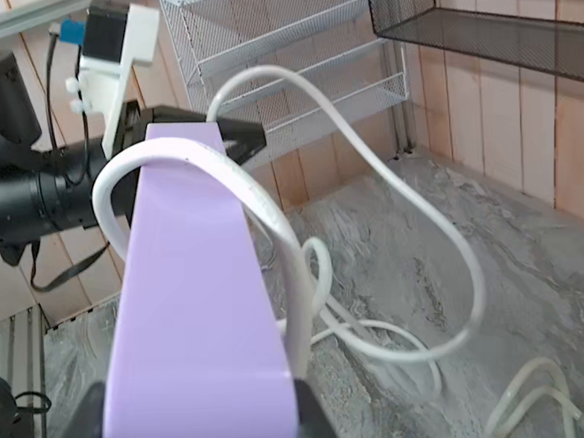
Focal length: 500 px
* **true distance the spot at pixel (227, 313) to the spot at pixel (534, 127):** 77.9 centimeters.
* **d(the spot at pixel (123, 115), the spot at pixel (126, 394)):** 26.5 centimeters.
* **measured distance the spot at pixel (341, 10) to the spot at pixel (524, 215):** 37.0 centimeters.
* **the spot at pixel (123, 115) z-depth:** 31.1 centimeters.
* **relative depth the spot at pixel (534, 127) wrt the spot at pixel (126, 394):** 69.9 centimeters.
* **the spot at pixel (524, 215) compared to the spot at pixel (103, 422), nearer:** The spot at pixel (103, 422).
* **larger camera distance the spot at pixel (227, 313) or the spot at pixel (341, 10):** The spot at pixel (341, 10).
